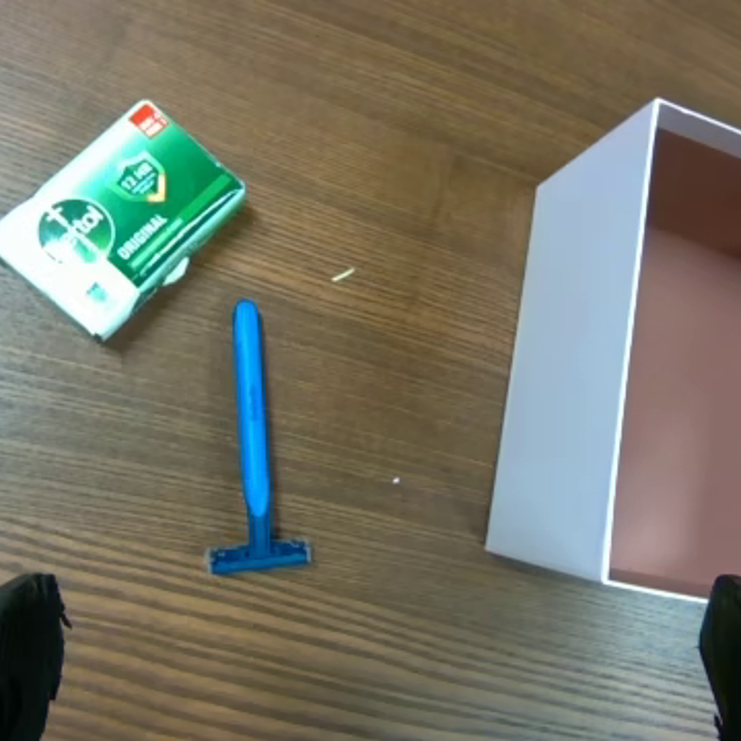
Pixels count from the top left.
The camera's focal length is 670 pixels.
Would you say the green soap box at (112, 225) is less than 0.1 m from the gripper's fingertips?
Answer:
No
What's the distance between the gripper's fingertips and the blue razor at (264, 554)? Tell me briefly.
Answer:
0.192 m from the fingertips.
